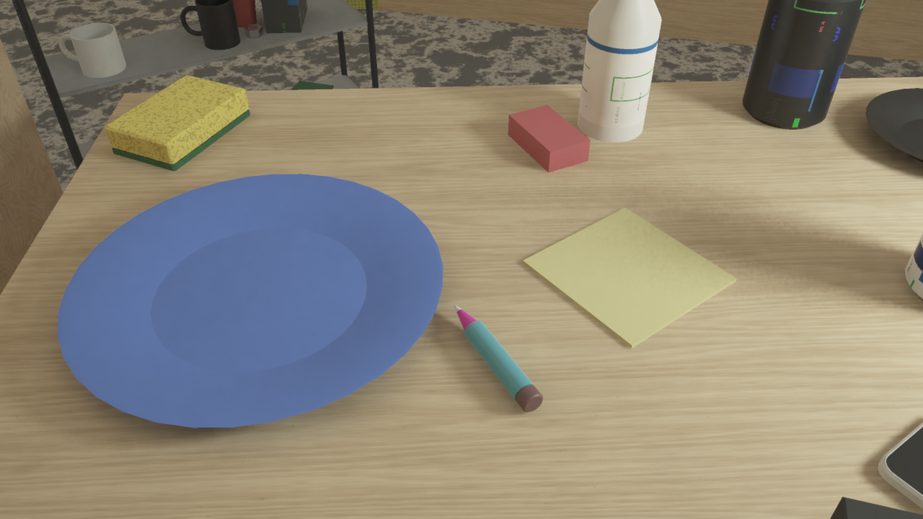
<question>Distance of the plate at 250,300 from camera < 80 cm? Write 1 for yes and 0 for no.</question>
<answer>1</answer>
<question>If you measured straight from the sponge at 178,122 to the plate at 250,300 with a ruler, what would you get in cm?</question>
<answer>Close to 22.5 cm.</answer>
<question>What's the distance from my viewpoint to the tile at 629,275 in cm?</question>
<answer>54.9 cm.</answer>
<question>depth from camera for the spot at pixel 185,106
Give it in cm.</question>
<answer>It's 68.7 cm away.</answer>
